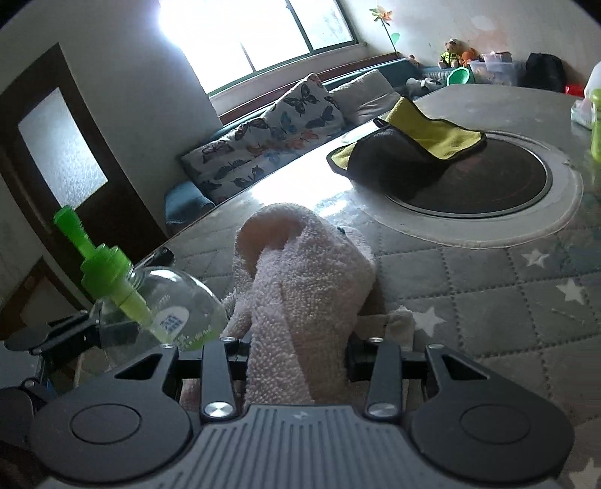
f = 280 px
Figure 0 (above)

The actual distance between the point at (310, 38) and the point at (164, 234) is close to 243 centimeters.
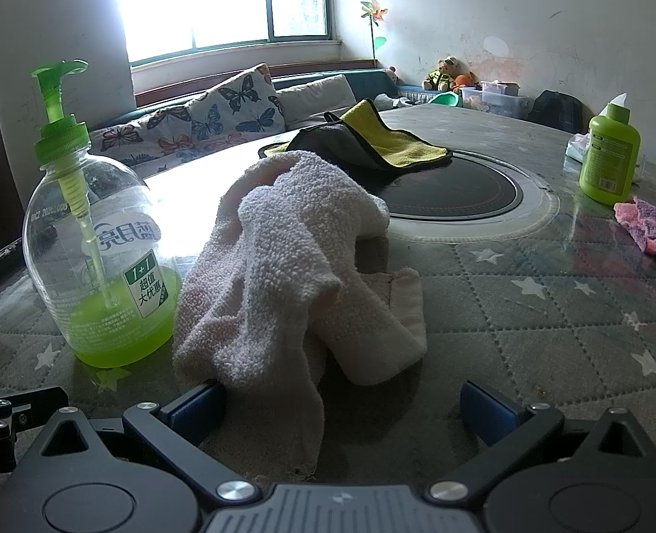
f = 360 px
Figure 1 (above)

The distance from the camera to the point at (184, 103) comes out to 162 centimeters.
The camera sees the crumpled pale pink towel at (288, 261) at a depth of 10 centimeters.
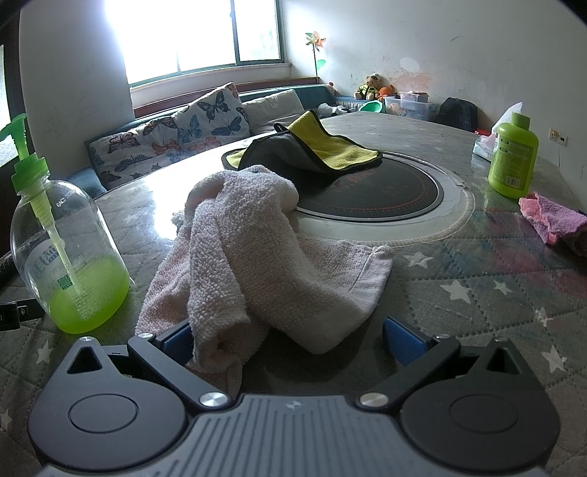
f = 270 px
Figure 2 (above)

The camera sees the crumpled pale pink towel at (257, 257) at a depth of 13 centimeters.
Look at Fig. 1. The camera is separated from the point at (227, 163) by 48 centimeters.
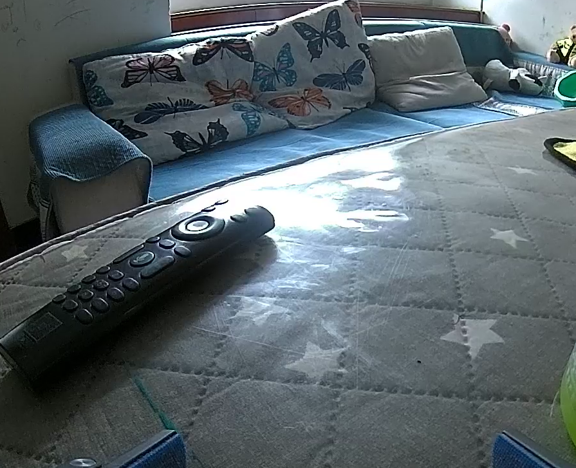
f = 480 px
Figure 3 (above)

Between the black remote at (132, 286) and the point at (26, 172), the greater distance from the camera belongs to the point at (26, 172).
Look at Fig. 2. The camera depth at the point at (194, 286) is 11 centimeters.
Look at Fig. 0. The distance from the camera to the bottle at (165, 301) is 13 centimeters.
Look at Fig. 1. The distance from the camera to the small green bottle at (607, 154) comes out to 29 centimeters.
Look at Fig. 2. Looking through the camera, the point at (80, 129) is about 119 centimeters away.
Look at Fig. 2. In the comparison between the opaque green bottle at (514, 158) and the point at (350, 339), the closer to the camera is the point at (350, 339).
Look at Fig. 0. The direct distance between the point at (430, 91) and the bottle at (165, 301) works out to 244 centimeters.
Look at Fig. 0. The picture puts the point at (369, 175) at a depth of 34 centimeters.
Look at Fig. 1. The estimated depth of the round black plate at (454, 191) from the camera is 35 centimeters.
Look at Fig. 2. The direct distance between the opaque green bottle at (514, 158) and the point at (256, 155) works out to 34 centimeters.
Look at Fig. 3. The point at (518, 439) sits 11 centimeters from the camera.
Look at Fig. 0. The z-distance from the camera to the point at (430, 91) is 179 centimeters.
